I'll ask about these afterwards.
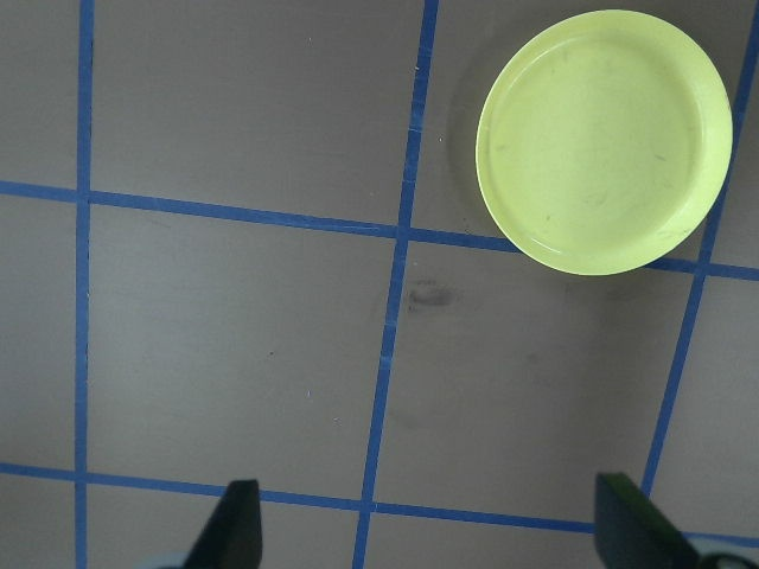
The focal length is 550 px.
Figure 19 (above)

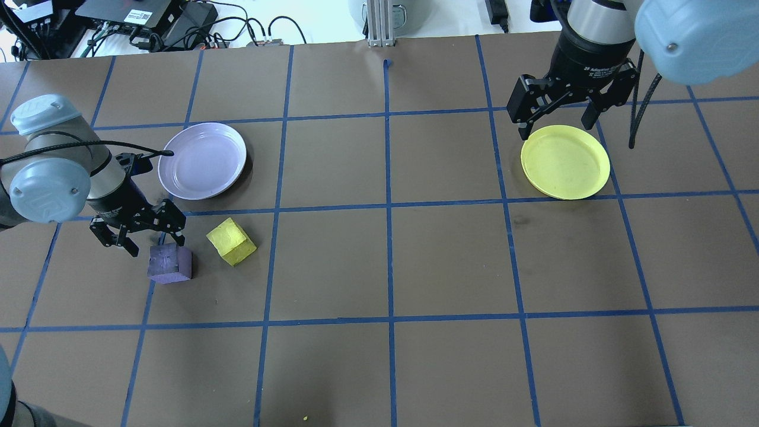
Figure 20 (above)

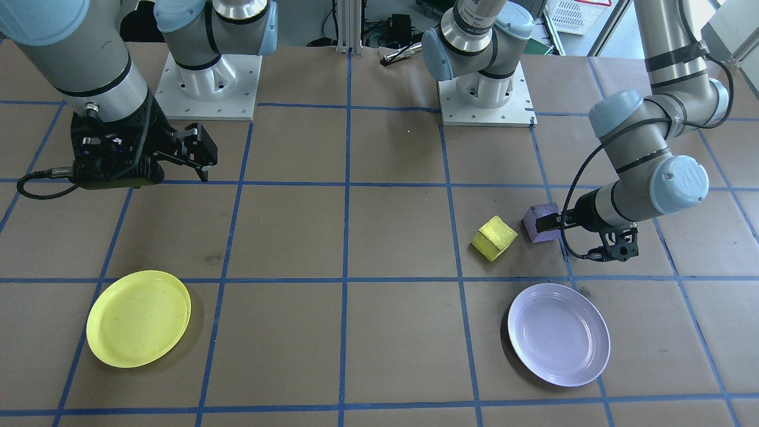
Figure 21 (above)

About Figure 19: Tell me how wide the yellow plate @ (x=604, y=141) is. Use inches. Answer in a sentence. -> It's about 7.4 inches across.
